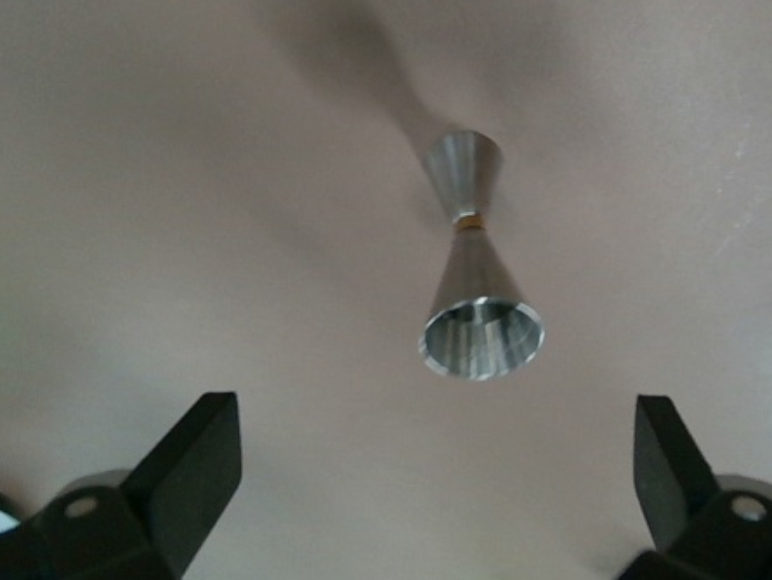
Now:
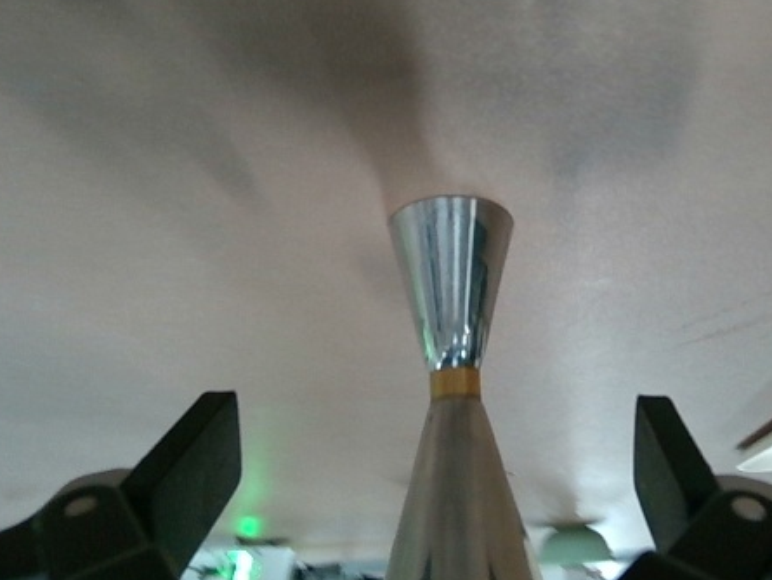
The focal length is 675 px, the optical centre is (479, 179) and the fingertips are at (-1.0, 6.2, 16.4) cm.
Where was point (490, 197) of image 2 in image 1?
[475, 129]
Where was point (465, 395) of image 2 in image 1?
[467, 228]
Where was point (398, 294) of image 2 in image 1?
[442, 220]
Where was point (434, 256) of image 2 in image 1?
[447, 164]
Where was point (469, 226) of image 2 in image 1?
[466, 144]
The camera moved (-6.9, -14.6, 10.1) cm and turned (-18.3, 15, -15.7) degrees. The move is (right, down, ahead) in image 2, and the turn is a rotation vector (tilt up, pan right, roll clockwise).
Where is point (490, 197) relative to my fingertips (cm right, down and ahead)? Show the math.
Same point in image 1: (475, 129)
Lens distortion: small
With the camera's turn undone = (475, 129) rotated by (18.3, -15, 15.7) degrees = (335, -131)
Shift in y = -131 - 197 = -328 px
Pixels from centre = -131 - 179 = -310 px
Depth = (focal length * move down - pixels from centre * move ahead) / shift = (675 * (-14.6) - (-310) * 10.1) / (-328) = (-9855 - (-3131)) / (-328) = -6724 / (-328) = 20.5 cm
Right of the camera = (x - centre x) * depth / focal length = (490 - 479) * 20.5 / 675 = 0.3 cm
Down from the camera = (y - centre y) * depth / focal length = (197 - 179) * 20.5 / 675 = 0.5 cm
Offset = (right, down, depth) - fingertips = (0.3, 0.5, 20.5) - (-1.0, 6.2, 16.4) = (1.3, -5.7, 4.1) cm
Between the fingers? no
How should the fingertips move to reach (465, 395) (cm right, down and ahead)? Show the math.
Same point in image 1: (467, 228)
Lens distortion: small
With the camera's turn undone = (467, 228) rotated by (18.3, -15, 15.7) degrees = (300, -23)
Shift in y = -23 - 395 = -418 px
Pixels from centre = -23 - 179 = -202 px
Depth = (focal length * move down - pixels from centre * move ahead) / shift = (675 * (-14.6) - (-202) * 10.1) / (-418) = (-9855 - (-2040.2)) / (-418) = -7814.8 / (-418) = 18.7 cm
Right of the camera = (x - centre x) * depth / focal length = (465 - 479) * 18.7 / 675 = -0.4 cm
Down from the camera = (y - centre y) * depth / focal length = (395 - 179) * 18.7 / 675 = 6.0 cm
Offset = (right, down, depth) - fingertips = (-0.4, 6.0, 18.7) - (-1.0, 6.2, 16.4) = (0.6, -0.2, 2.3) cm
Between the fingers? no
